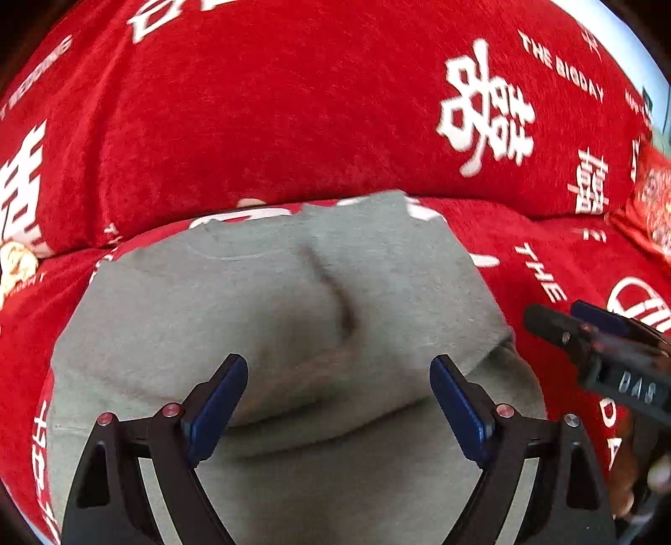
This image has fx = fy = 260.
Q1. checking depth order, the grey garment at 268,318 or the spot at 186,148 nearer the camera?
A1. The grey garment at 268,318.

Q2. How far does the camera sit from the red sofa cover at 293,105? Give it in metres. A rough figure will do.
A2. Roughly 0.23 metres.

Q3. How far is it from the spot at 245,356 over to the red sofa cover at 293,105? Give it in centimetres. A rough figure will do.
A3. Roughly 25 centimetres.

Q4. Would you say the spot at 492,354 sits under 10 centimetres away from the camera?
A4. No.

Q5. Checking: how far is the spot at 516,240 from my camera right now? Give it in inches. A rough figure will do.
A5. Roughly 11 inches.

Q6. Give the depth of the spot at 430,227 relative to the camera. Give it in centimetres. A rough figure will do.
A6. Roughly 25 centimetres.

